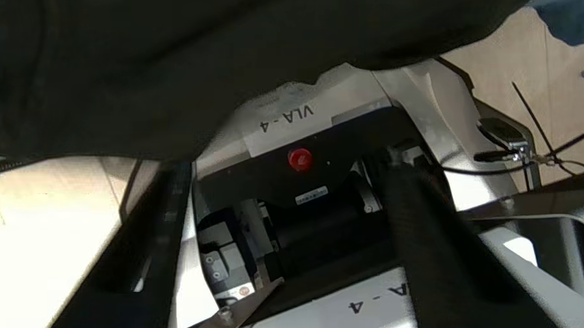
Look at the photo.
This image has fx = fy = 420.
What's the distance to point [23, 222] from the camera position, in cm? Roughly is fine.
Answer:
The depth is 79 centimetres.
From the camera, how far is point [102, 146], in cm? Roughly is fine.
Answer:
It's about 20 centimetres away.
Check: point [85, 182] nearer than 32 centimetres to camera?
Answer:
no
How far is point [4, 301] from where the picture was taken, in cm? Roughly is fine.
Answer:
I'd estimate 82 centimetres.
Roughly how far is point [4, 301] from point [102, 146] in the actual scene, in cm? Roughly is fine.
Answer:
About 86 centimetres apart.
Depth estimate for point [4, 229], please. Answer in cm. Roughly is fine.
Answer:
Depth: 79 centimetres.
